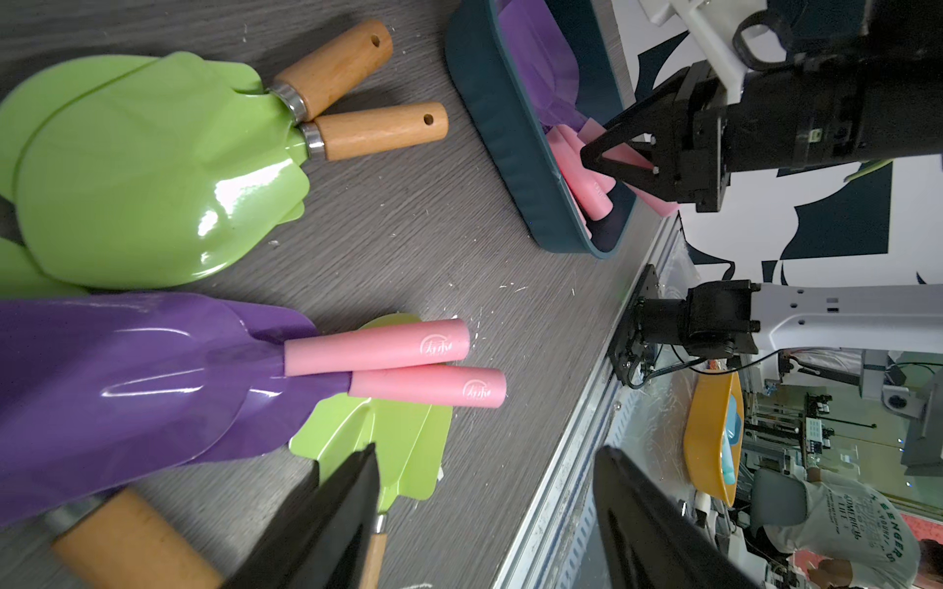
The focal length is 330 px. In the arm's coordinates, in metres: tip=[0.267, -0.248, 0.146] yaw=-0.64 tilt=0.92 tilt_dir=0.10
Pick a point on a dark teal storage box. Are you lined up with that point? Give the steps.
Dark teal storage box: pixel (483, 72)
Where the gripper would land if it went straight down: (330, 399)
Error right in the image ≈ 0.086 m
Error up in the image ≈ 0.204 m
Image right, in the arm's axes = (cos(yaw), sin(yaw)) = (cos(-0.64), sin(-0.64)) = (0.802, -0.597)
Image up, in the arm's axes = (-sin(yaw), cos(yaw)) = (0.597, 0.802)
Move = error right × image right + error up × image up = 0.086 × (0.802, -0.597) + 0.204 × (0.597, 0.802) = (0.191, 0.112) m
Target = tip + move = (0.267, -0.248) + (0.191, 0.112) = (0.458, -0.136) m
Distance to move = √(0.191² + 0.112²) = 0.221 m
Lined up (within 0.02 m)? 0.221 ≥ 0.02, so no
